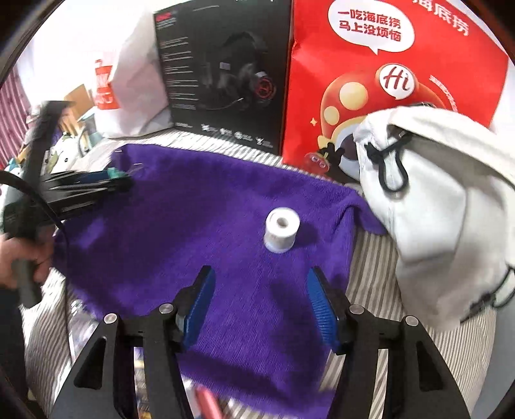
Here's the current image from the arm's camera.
Prompt: Which way along the image's horizontal axis does the red paper bag seen at (x=386, y=80) need to go to meet the teal clip? Reply with left or right.
Response: left

Prompt: For the teal clip to reach the red paper bag seen at (x=386, y=80), which depth direction relative to the camera is needed: farther or closer?
Response: closer

Prompt: Is the white spool too wide to grasp if the fingers open to 0.045 meters? (yes/no)
Response: No

Prompt: In this photo, would you say the red paper bag seen at (x=386, y=80) is down or up from the teal clip?
Response: up

